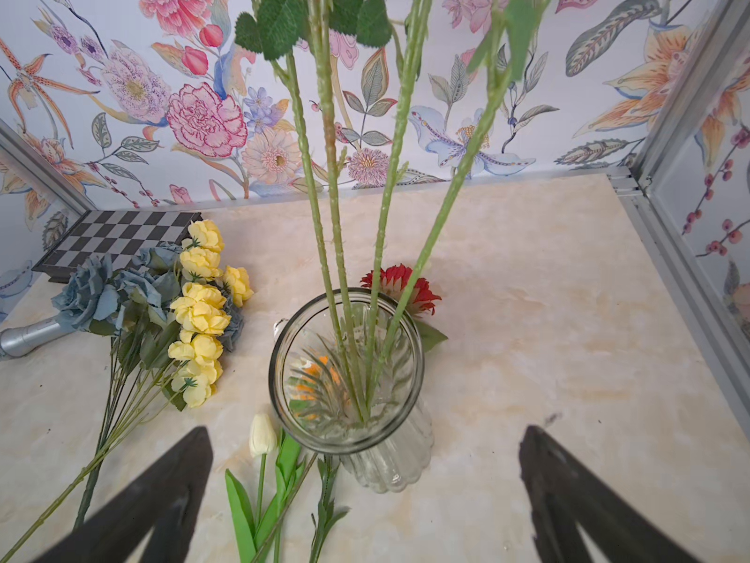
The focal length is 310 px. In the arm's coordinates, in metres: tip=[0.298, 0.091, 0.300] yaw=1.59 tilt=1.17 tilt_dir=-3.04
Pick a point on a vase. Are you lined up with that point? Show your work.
Vase: at (380, 438)
Where the gripper would land if lowered vertically: (422, 522)
Error right in the image ≈ -0.008 m
Error up in the image ≈ 0.022 m
Image right, in the arm's axes = (cos(yaw), sin(yaw)) = (cos(1.59), sin(1.59)) = (-0.019, 1.000)
Image up, in the arm's axes = (-sin(yaw), cos(yaw)) = (-1.000, -0.019)
Move = error right × image right + error up × image up = -0.008 × (-0.019, 1.000) + 0.022 × (-1.000, -0.019) = (-0.022, -0.008) m
Target = tip + move = (0.298, 0.091) + (-0.022, -0.008) = (0.276, 0.083) m
Distance to move = √((-0.022)² + (-0.008)²) = 0.023 m
Lined up (within 0.02 m)? 0.023 ≥ 0.02, so no
